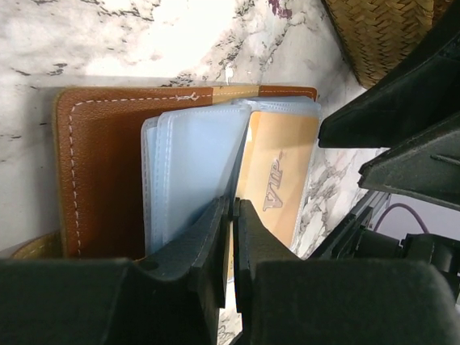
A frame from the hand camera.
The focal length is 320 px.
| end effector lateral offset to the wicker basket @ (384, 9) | 8.6 centimeters right |
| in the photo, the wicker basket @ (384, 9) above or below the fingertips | above |
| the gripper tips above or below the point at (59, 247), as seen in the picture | above |
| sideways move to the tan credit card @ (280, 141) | 2.4 centimeters right |
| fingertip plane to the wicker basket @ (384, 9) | 10.2 centimeters |
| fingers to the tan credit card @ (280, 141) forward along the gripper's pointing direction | 3.1 centimeters |
